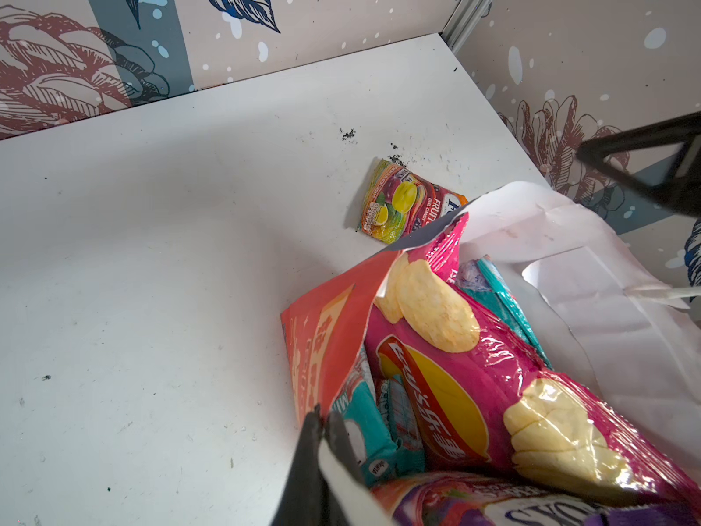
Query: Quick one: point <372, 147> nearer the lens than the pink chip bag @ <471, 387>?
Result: no
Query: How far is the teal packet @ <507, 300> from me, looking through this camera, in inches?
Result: 8.5
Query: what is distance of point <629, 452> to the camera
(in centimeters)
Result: 17.2
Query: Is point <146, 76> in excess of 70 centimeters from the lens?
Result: no
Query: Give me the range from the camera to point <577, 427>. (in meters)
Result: 0.175
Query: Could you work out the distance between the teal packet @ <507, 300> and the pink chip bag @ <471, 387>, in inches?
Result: 2.5
